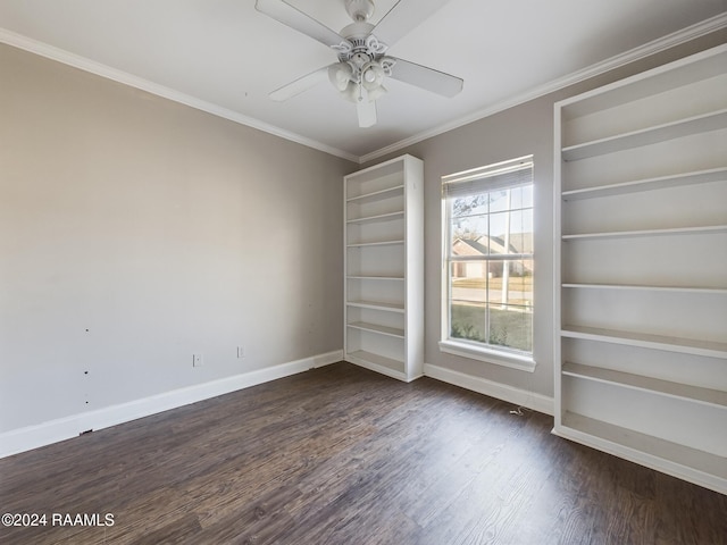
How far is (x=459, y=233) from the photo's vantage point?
130 inches

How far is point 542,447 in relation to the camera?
6.98ft

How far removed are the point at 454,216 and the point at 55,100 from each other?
3523 mm

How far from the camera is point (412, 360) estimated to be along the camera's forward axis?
338 cm

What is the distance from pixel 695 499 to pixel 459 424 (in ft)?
4.31

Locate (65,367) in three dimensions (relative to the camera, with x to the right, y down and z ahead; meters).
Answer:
(-2.23, 0.71, 2.26)

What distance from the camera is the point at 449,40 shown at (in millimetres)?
2066

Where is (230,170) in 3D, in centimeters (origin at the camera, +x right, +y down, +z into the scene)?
(-138, -105, 311)

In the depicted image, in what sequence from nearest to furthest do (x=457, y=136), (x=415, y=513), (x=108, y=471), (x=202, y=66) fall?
(x=415, y=513)
(x=108, y=471)
(x=202, y=66)
(x=457, y=136)

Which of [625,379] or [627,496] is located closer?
[627,496]

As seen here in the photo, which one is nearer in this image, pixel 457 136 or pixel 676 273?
pixel 676 273

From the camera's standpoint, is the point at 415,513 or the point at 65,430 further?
the point at 65,430

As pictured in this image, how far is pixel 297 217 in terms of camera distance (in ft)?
12.1

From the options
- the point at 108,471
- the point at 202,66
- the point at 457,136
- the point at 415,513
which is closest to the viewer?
the point at 415,513

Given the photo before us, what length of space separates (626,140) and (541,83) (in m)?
0.89

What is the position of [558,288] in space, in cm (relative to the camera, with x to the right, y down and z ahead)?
(146, 12, 227)

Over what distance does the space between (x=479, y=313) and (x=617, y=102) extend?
6.59 feet

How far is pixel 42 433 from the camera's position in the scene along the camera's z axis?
2162mm

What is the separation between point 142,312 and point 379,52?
2.69 meters

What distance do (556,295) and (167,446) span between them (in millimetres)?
3065

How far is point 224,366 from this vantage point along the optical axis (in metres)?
3.06

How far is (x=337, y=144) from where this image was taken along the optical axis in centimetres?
388

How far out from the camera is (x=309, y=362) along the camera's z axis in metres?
3.75
